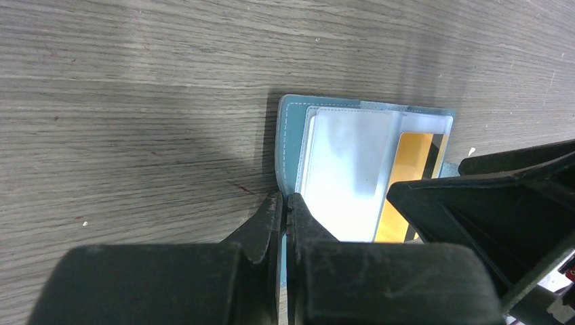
The picture puts pixel (426, 221) at a depth of 15.8 cm.
The camera depth at pixel (51, 235) is 10.7 cm.
From where the picture was taken, pixel (139, 104) is about 11.0 cm away.
Comparing how far pixel (119, 84) and pixel (519, 42) are from the camera, the farther is pixel (519, 42).
Pixel (341, 151) appears at a camera distance of 16.3 cm.
The straight-line distance between pixel (43, 185) and pixel (519, 42) is 34.4 cm.
The z-distance from the camera to pixel (43, 185) is 10.1 cm.
